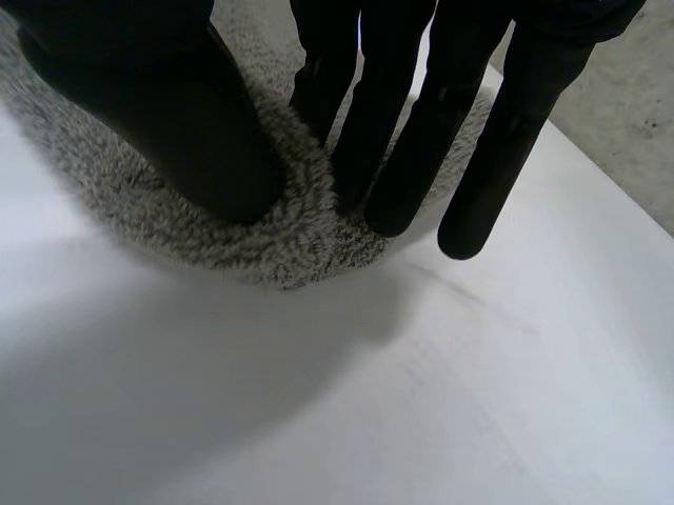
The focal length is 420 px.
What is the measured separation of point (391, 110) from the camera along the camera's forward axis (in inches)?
5.33

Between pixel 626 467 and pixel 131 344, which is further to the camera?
pixel 626 467

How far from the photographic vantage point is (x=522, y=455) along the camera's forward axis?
6.17 inches

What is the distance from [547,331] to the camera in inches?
8.68

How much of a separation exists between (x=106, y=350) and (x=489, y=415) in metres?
0.137

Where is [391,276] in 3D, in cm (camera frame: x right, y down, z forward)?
(2.6, 1.2, 18.4)

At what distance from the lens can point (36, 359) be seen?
10.1cm

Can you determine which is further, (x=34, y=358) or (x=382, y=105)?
(x=382, y=105)

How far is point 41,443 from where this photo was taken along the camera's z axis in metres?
0.093

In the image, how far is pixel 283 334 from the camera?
0.137 meters

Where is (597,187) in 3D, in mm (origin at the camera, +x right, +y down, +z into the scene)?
(314, -73, 489)

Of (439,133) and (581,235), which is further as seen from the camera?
(581,235)

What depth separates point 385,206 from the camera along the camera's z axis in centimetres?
13.2

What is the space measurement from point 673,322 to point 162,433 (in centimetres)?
38.4

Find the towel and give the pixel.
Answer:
[137,210]

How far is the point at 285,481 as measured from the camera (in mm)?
109

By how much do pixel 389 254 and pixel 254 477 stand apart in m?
0.113

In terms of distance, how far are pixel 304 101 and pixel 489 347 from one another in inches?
5.24
